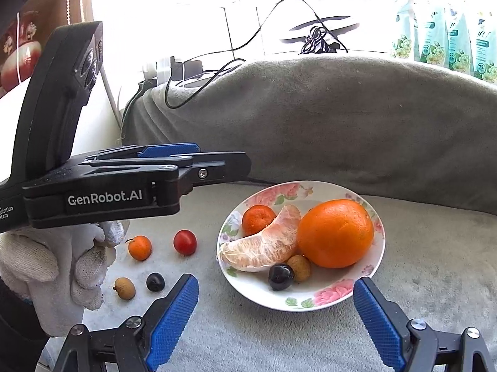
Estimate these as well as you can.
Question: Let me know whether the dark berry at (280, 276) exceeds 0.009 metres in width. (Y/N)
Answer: Y

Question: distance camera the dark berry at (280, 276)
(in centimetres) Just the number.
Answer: 18.8

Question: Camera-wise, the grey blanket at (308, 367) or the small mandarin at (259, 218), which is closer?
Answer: grey blanket

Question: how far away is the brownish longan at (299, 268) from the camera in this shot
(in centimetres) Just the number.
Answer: 20.3

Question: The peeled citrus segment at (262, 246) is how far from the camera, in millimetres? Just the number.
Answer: 209

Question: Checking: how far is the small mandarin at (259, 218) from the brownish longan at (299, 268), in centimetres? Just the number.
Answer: 7.1

